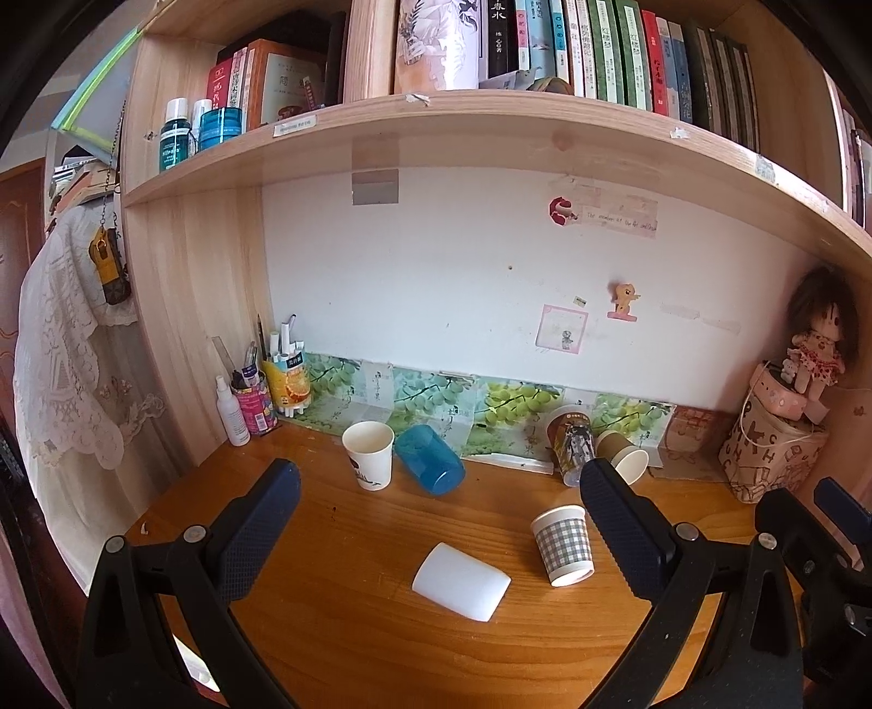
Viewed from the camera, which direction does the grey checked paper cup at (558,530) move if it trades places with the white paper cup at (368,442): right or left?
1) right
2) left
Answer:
2) left
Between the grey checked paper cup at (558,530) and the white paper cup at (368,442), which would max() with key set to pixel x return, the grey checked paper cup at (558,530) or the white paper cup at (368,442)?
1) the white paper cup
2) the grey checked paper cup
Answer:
2) the grey checked paper cup
